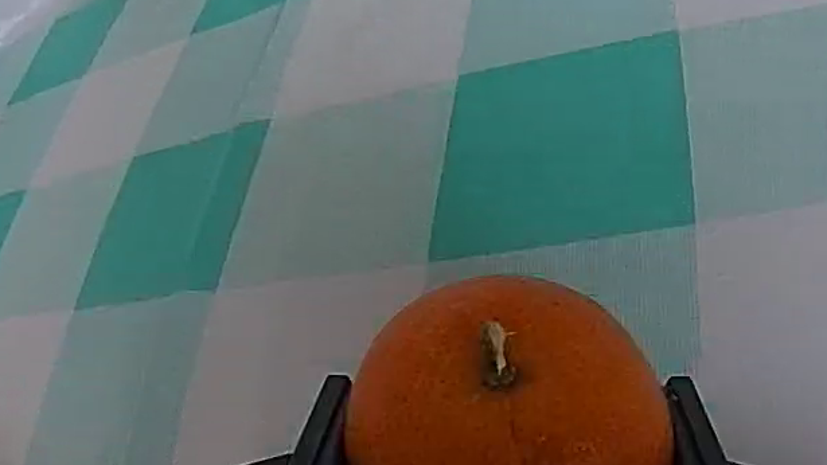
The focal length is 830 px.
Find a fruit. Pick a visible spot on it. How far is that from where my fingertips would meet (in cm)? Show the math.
Where the fingertips would meet: at (514, 426), depth ≈ 12.9 cm
Fruit: at (504, 418), depth ≈ 9.4 cm
Forward = object depth - fingertip depth = 9.4 - 12.9 = -3.5 cm
Right of the fingertips ≈ -0.1 cm
Down from the fingertips ≈ -1.1 cm
Distance = sqrt(forward^2 + right^2 + down^2) = sqrt((-3.5)^2 + (-0.1)^2 + (-1.1)^2) = 3.7 cm
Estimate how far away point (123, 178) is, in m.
0.243
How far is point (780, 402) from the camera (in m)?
0.130
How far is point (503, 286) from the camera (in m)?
0.110
